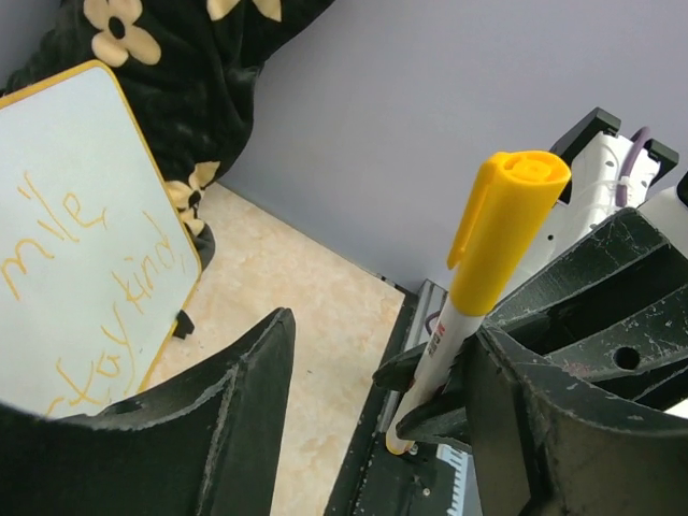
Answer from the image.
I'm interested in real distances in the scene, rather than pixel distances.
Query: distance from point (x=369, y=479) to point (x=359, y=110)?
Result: Approximately 56 centimetres.
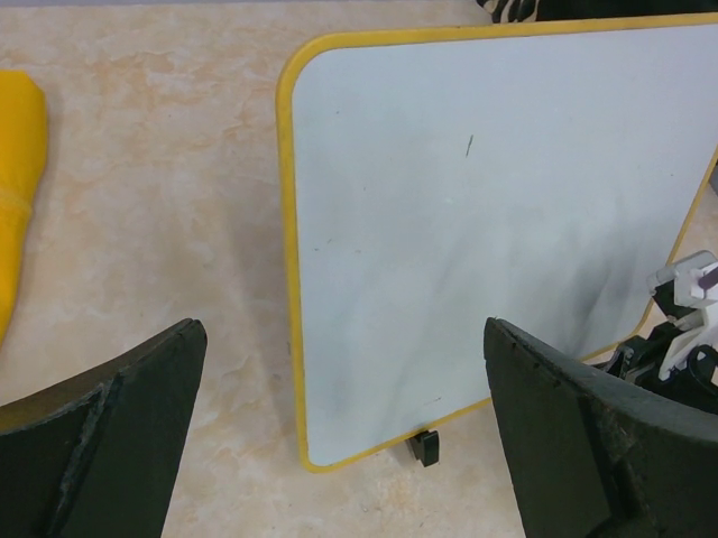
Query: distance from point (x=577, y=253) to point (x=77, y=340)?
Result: Approximately 37 centimetres.
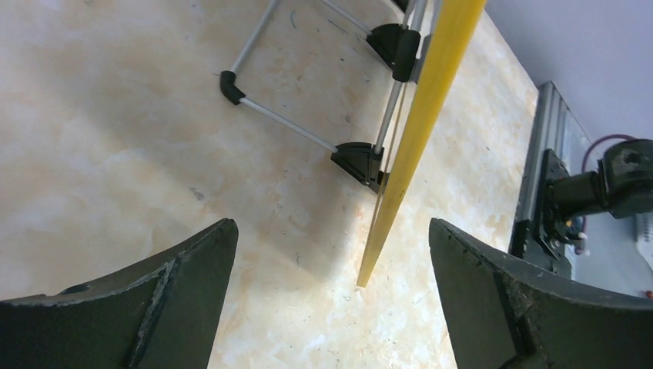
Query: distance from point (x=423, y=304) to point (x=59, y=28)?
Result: Approximately 33 centimetres.
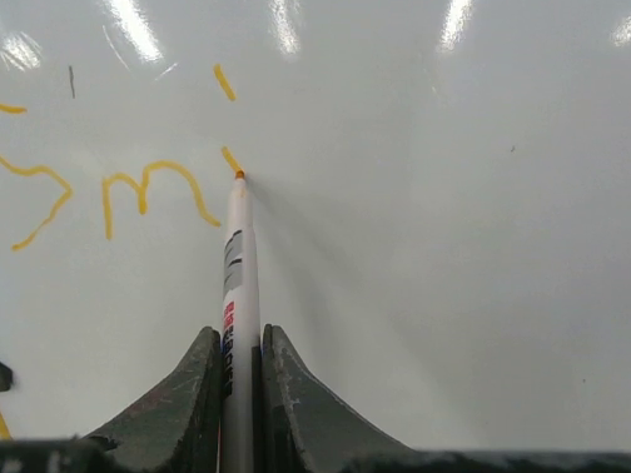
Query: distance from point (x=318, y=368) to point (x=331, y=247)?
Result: Approximately 6 centimetres.
